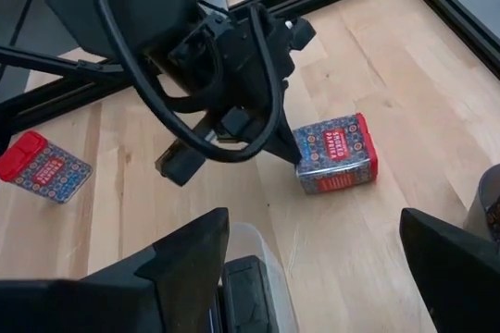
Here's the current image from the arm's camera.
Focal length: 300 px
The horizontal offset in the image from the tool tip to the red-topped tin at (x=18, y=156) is 34 centimeters to the left.
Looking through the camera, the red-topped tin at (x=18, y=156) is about 36 centimeters away.
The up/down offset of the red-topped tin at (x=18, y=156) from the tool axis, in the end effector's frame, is 6 centimeters down.
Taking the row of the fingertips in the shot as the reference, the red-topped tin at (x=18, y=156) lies above it.
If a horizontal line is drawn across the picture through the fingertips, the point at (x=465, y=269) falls below it.
